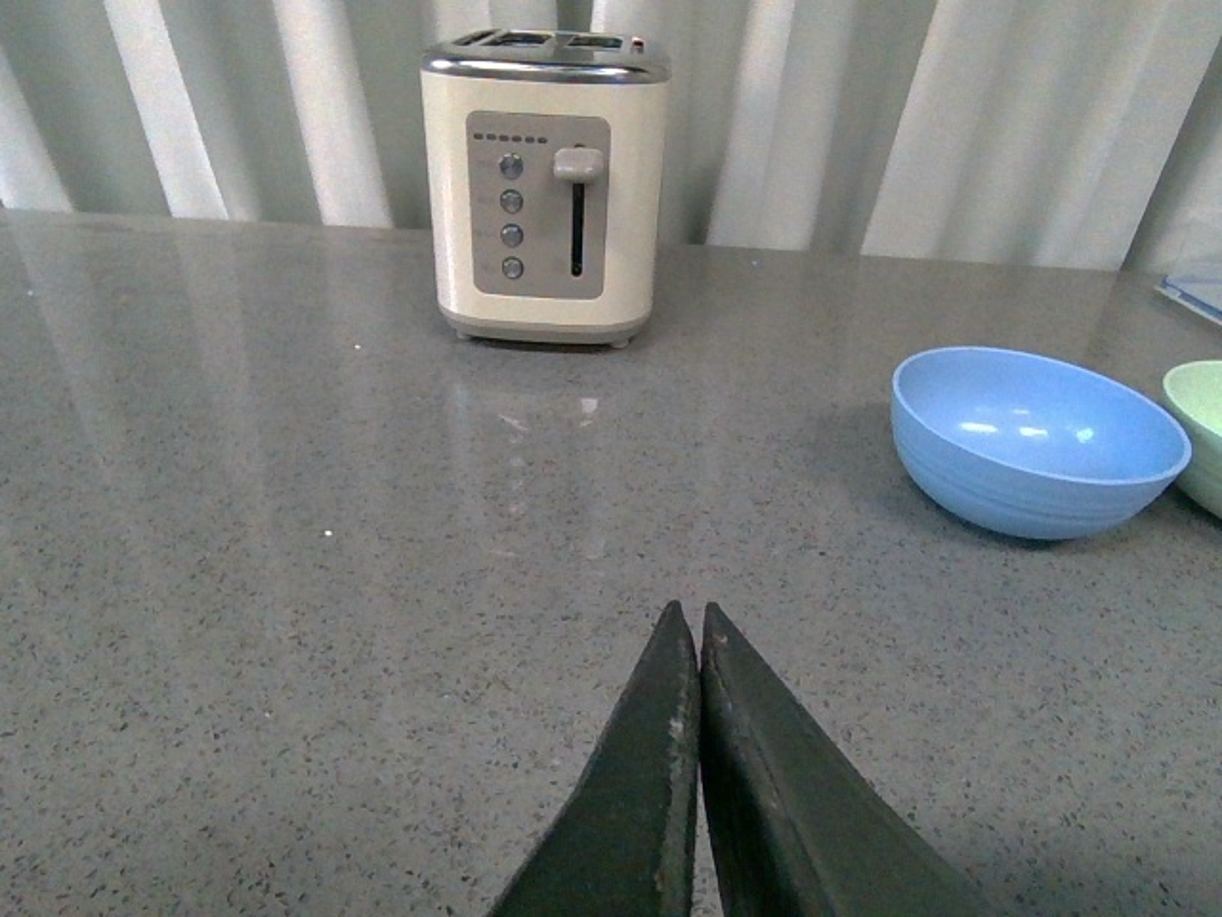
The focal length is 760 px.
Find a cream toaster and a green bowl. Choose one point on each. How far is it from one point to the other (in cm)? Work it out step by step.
Cream toaster: at (545, 123), depth ≈ 43.3 cm
Green bowl: at (1194, 383), depth ≈ 42.0 cm
Offset across the image ≈ 39.2 cm
Depth offset = 43.3 - 42.0 = 1.3 cm
Total distance = √(offset across the image² + depth offset²) = √(39.2² + 1.3²) = 39.2 cm
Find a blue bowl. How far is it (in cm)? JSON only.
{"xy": [1028, 444], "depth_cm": 41.1}
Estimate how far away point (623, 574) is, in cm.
33.3
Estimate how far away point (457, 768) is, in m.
0.246
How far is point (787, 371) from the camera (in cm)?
52.2
